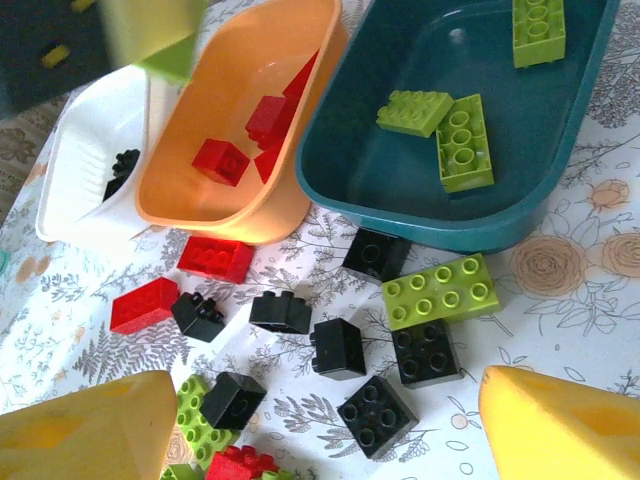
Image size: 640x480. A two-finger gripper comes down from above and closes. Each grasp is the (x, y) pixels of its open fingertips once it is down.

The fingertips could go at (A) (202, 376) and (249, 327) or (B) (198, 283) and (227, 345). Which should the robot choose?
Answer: B

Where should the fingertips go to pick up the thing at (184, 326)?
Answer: [[186, 342], [230, 296]]

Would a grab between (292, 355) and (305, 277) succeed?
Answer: Yes

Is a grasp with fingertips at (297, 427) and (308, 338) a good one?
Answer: No

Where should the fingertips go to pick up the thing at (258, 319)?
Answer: [[282, 346], [294, 283]]

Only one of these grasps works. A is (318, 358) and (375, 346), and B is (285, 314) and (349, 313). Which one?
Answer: A

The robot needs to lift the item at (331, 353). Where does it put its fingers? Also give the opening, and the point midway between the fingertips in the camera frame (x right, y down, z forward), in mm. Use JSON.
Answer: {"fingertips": [[343, 399], [349, 309]], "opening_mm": 57, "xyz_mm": [15, 73, 254]}

